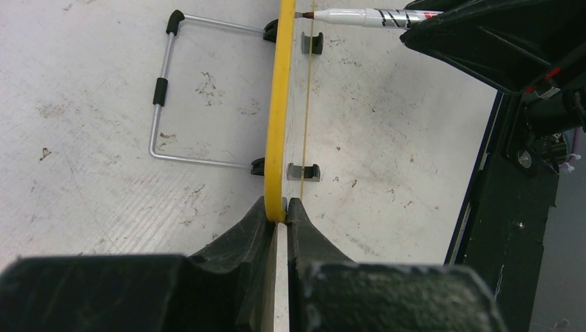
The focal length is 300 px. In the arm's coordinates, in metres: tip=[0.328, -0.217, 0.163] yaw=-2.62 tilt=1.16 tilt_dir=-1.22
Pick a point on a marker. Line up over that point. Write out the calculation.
Marker: at (393, 19)
Where the gripper would land: (229, 222)
Gap right in the image ≈ 0.057 m
Gap up in the image ≈ 0.106 m
Image right, in the arm's axes = (cos(yaw), sin(yaw)) = (cos(-2.62), sin(-2.62)) = (-0.867, -0.498)
Image up, in the arm's axes = (-sin(yaw), cos(yaw)) = (0.498, -0.867)
Move = gap right * image right + gap up * image up = 0.057 * (-0.867, -0.498) + 0.106 * (0.498, -0.867) = (0.003, -0.120) m
Target = tip + move = (0.328, -0.217) + (0.003, -0.120) = (0.331, -0.337) m
Distance to move = sqrt(0.003^2 + (-0.120)^2) = 0.120 m
Already lined up (within 0.02 m)? 0.120 >= 0.02, so no
